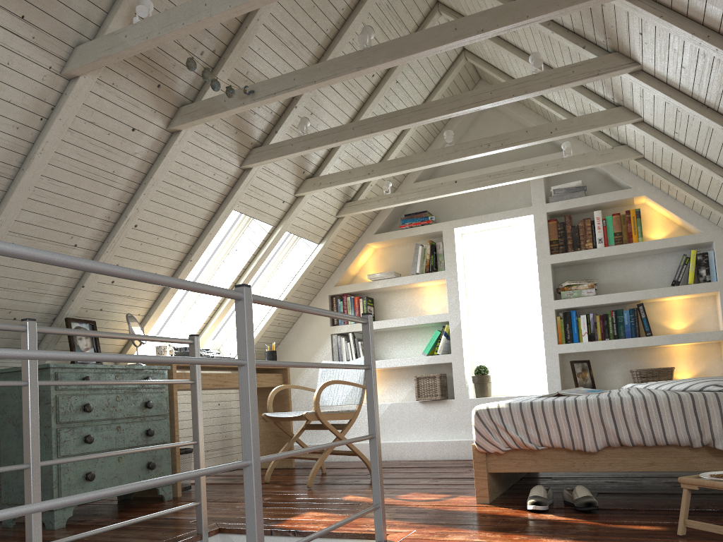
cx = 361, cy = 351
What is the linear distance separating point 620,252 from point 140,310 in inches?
127

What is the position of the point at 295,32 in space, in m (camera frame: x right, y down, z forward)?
(-0.34, -1.63, 3.18)

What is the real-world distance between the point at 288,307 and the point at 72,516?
214cm

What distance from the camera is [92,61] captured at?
2401 mm

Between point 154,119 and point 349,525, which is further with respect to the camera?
point 154,119

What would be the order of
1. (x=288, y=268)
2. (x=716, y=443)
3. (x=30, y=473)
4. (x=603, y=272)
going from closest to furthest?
(x=30, y=473)
(x=716, y=443)
(x=603, y=272)
(x=288, y=268)

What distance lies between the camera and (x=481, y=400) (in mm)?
4681

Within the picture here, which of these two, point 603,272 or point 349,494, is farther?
point 603,272

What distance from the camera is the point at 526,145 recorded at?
350 centimetres

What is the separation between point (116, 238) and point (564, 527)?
255 centimetres

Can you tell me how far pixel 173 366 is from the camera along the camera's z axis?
145 inches

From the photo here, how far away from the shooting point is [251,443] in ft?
5.05

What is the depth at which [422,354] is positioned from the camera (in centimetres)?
510

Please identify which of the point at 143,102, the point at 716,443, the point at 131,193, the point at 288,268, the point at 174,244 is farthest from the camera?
the point at 288,268

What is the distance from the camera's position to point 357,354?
514cm

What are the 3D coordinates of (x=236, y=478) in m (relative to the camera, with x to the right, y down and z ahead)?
(-0.88, 0.89, 4.39)

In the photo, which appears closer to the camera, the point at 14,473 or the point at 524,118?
the point at 14,473

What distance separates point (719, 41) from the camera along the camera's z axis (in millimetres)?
2079

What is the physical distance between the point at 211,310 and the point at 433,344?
1720 millimetres

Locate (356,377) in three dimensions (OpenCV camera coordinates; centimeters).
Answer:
(-3, 17, 406)

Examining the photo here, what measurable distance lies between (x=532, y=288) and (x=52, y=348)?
11.1ft

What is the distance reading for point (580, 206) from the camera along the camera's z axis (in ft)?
14.5

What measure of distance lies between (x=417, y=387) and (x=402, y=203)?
4.64 feet
